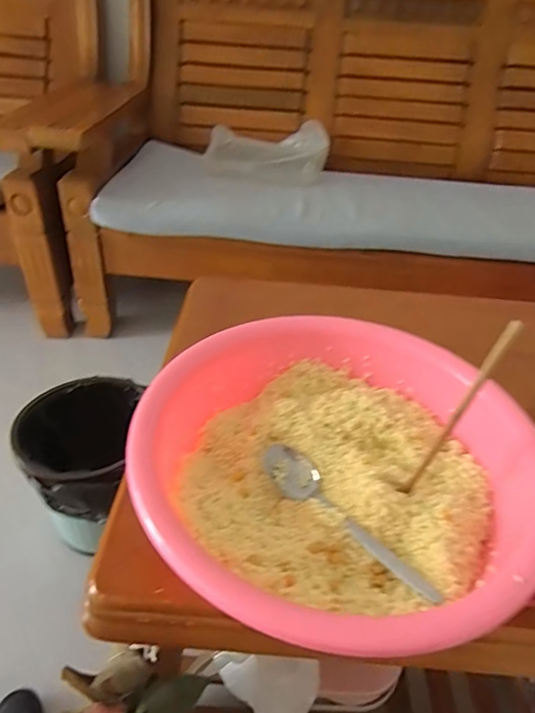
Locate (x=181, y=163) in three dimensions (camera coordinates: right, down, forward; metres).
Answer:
(-0.237, -0.535, 1.383)

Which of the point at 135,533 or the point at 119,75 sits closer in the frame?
the point at 135,533

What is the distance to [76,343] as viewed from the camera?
1.44 m

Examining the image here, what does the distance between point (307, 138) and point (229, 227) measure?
460mm

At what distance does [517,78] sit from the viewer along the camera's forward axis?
1.45 metres

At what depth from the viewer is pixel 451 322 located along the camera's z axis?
2.698ft

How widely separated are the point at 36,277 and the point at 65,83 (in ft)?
2.13

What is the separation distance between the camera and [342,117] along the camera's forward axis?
1523mm

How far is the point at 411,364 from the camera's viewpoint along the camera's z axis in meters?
0.55

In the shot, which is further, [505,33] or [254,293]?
[505,33]

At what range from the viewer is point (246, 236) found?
1206 millimetres

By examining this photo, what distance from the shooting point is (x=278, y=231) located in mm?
1205

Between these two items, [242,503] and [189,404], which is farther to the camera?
[189,404]

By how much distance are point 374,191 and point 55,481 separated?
3.549ft

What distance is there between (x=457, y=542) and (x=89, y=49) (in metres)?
1.61

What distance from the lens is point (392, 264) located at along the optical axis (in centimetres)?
119.6

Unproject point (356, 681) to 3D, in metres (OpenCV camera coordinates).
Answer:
(0.114, 0.415, 0.637)

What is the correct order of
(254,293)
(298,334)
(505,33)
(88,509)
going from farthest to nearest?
(505,33)
(254,293)
(88,509)
(298,334)

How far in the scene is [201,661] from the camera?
59.3 cm

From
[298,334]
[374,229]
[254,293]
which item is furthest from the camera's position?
[374,229]

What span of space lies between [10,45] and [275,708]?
6.448ft

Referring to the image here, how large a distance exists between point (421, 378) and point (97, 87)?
1.39 meters

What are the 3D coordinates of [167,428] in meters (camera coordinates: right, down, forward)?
(-0.097, 0.070, 0.483)
